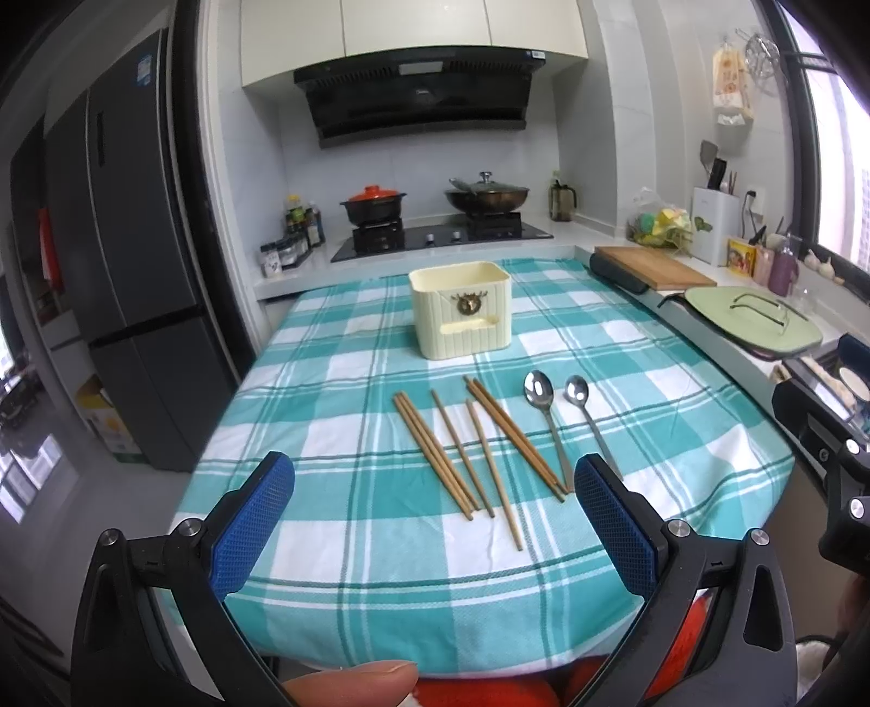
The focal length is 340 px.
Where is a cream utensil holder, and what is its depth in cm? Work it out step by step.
Position in the image: (460, 303)
Edges: (414, 316), (510, 303)
Apparent span = sqrt((510 - 414)**2 + (316 - 303)**2) = 97 px
Real span ~ 15.8 cm
Depth = focal length * real span / apparent span = 340 * 15.8 / 97 = 55.4 cm
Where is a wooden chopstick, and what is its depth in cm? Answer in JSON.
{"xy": [493, 470], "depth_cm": 35.3}
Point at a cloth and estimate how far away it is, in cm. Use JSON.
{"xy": [373, 565], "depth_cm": 26.6}
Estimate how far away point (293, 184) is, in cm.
127.1
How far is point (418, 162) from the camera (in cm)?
128.8
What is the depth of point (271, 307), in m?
0.987
